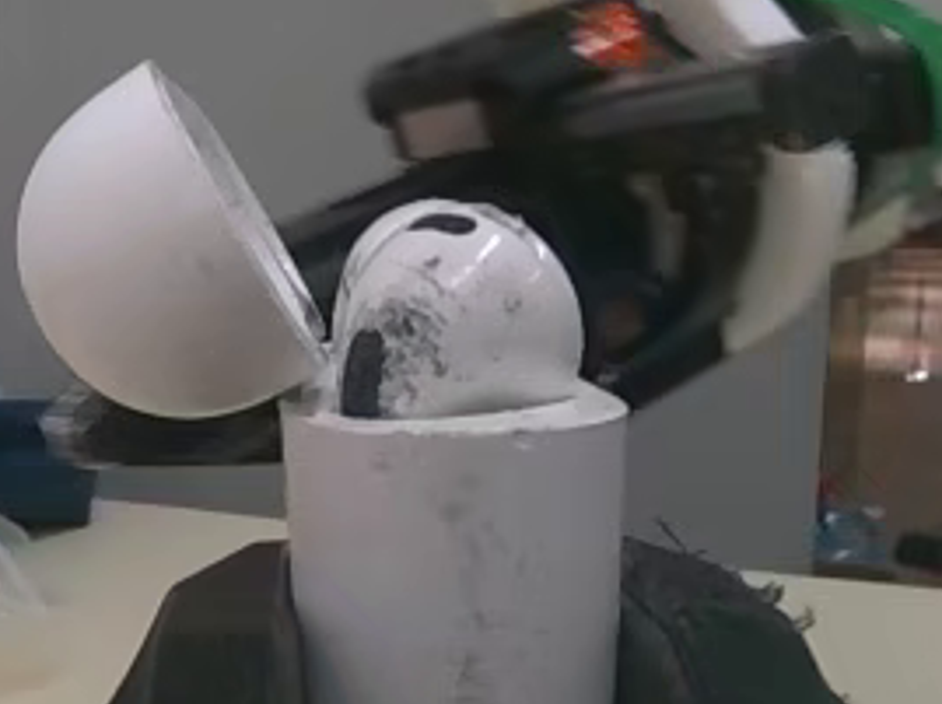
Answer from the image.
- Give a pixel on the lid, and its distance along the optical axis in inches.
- (162, 288), 4 in
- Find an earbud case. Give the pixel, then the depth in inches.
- (449, 642), 3 in
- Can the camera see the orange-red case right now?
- Nope
